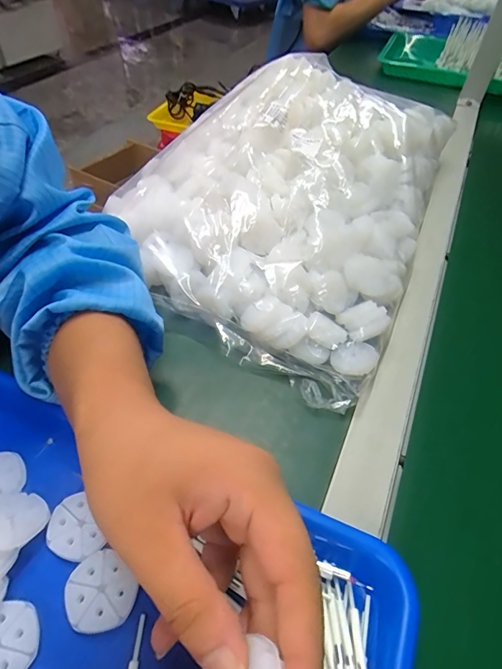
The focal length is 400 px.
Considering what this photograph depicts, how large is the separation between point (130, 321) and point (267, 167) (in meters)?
0.252

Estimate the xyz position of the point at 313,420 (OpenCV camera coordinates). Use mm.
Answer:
(50, 69, 319)

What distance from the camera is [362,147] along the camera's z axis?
17.62 inches

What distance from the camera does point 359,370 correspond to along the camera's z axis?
326 mm

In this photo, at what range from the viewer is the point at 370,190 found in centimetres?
44.0

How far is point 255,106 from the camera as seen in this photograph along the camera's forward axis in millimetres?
456

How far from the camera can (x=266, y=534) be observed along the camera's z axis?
15.5cm

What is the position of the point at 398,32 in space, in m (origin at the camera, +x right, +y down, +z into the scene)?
(0.291, -0.598, 0.791)

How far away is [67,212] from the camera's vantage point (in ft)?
0.985

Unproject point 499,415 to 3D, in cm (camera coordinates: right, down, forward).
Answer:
(58.6, 19.1, 94.3)

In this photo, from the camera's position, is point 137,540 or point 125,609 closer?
point 137,540

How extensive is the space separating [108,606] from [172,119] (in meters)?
1.060

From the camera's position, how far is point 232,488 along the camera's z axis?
0.530 feet

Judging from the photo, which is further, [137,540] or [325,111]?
[325,111]

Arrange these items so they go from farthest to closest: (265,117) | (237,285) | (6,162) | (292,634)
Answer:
(265,117)
(237,285)
(6,162)
(292,634)

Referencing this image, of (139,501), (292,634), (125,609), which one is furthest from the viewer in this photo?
(125,609)

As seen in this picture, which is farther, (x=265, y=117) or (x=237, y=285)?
(x=265, y=117)

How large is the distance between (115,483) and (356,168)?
402 millimetres

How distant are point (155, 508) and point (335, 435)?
0.180 m

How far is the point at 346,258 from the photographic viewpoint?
0.370 meters

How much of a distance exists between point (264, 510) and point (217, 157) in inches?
14.36

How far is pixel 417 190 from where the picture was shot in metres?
0.470

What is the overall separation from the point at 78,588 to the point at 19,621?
3.0 cm
